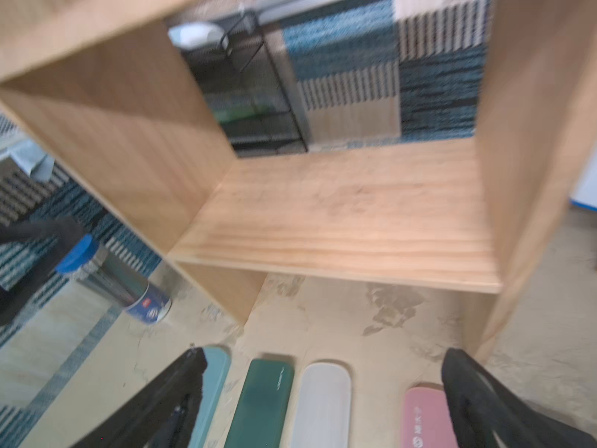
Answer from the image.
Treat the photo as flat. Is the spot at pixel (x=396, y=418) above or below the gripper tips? below
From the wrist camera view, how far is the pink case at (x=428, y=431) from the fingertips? roughly 0.320 meters
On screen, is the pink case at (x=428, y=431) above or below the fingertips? below
